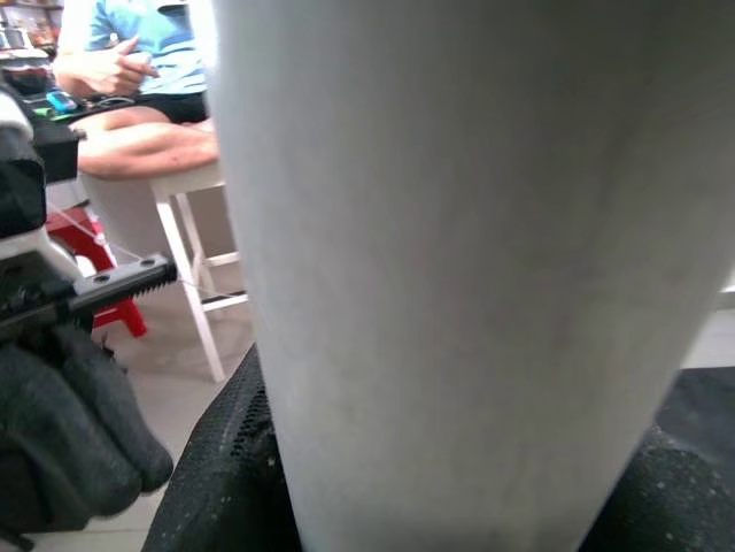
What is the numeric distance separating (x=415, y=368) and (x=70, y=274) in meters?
0.177

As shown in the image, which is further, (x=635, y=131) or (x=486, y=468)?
(x=486, y=468)

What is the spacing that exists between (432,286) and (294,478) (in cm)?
3.6

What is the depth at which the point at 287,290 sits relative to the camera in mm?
51

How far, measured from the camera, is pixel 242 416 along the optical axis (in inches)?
2.58

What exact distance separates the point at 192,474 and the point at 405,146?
50 mm

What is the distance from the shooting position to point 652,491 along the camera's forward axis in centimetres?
6.3

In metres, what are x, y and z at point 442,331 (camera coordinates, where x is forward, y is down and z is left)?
(0.046, 0.006, -0.007)

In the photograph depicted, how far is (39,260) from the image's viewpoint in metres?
0.175

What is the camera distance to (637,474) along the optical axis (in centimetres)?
6.4

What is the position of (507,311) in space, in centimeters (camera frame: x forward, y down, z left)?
(4.4, 0.3, -1.3)

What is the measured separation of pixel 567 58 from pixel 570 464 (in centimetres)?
4.7

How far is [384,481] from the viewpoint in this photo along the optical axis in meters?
0.060

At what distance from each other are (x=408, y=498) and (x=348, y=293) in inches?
1.24

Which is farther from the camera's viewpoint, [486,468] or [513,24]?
[486,468]

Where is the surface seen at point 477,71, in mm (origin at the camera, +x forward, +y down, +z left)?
(34, -15, -8)

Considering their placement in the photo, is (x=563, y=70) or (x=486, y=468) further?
(x=486, y=468)

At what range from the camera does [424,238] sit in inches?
1.63

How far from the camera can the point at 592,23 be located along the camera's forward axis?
0.105ft

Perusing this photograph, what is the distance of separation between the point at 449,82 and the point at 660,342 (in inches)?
1.44

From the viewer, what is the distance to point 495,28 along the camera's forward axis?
33mm
